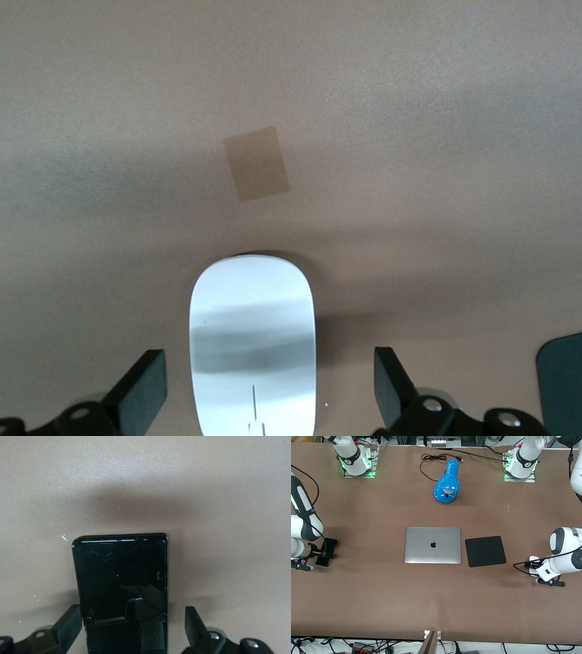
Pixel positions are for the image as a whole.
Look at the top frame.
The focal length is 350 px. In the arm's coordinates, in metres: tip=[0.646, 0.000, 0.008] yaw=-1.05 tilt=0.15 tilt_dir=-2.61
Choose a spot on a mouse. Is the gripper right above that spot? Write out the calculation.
Mouse: pixel (253, 351)
Where the gripper would land: (271, 354)
Gap right in the image ≈ -0.009 m
Gap up in the image ≈ 0.003 m
Image right, in the arm's axes = (cos(yaw), sin(yaw)) = (cos(-1.05), sin(-1.05)) = (0.498, -0.867)
Image up, in the arm's axes = (-sin(yaw), cos(yaw)) = (0.867, 0.498)
Move = gap right × image right + gap up × image up = -0.009 × (0.498, -0.867) + 0.003 × (0.867, 0.498) = (-0.002, 0.009) m
Target = tip + move = (0.646, 0.000) + (-0.002, 0.009) = (0.644, 0.009) m
Distance to move = √((-0.002)² + 0.009²) = 0.009 m
Lined up (within 0.02 m)? 0.009 < 0.02, so yes
